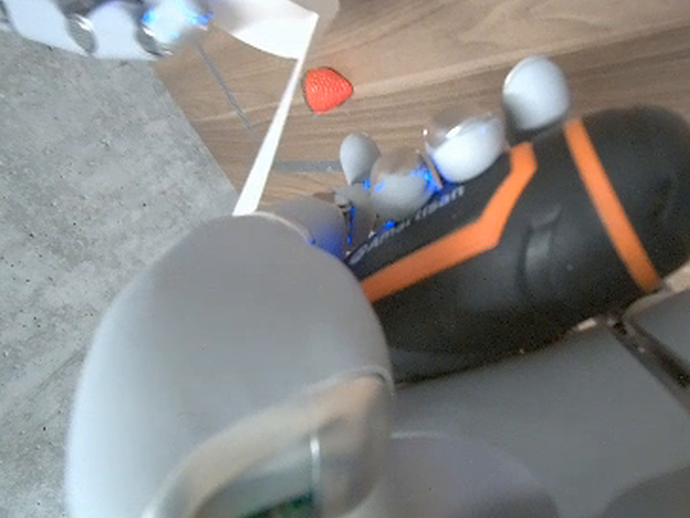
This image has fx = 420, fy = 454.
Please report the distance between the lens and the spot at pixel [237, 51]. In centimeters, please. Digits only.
54.3

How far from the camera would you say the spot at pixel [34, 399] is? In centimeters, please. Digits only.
76.0

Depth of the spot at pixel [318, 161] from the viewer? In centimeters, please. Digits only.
57.6

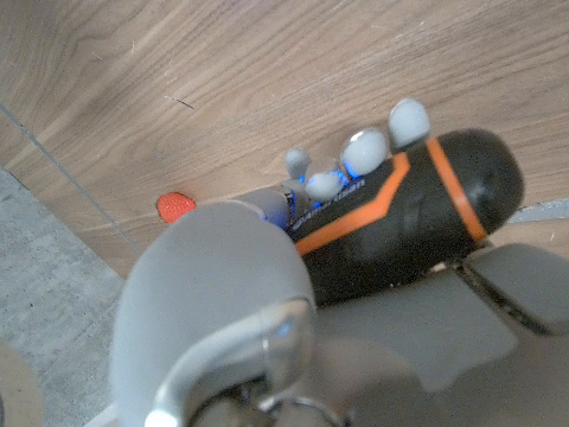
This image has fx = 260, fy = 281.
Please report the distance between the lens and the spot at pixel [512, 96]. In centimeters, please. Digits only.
17.0

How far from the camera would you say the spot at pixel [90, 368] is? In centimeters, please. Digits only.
72.3

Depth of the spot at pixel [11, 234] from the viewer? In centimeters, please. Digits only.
65.2

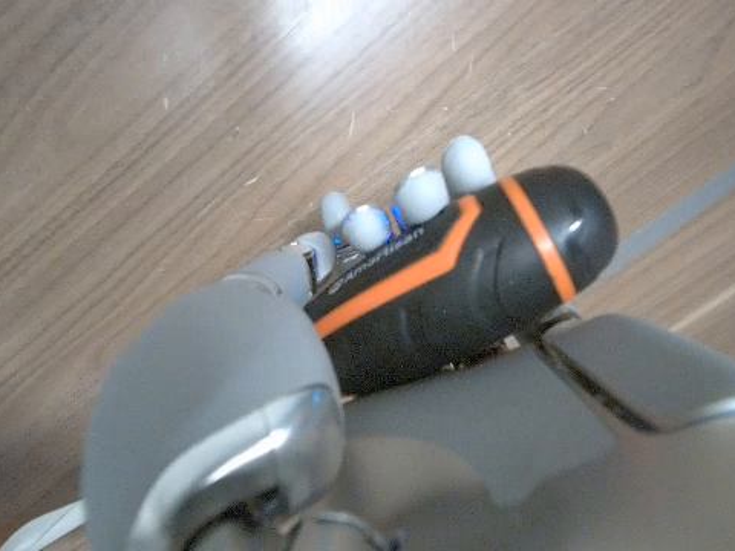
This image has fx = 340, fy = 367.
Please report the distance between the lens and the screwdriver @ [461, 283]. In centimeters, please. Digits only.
8.0

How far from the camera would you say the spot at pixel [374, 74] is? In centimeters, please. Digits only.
18.7

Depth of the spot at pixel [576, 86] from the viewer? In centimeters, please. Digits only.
21.2

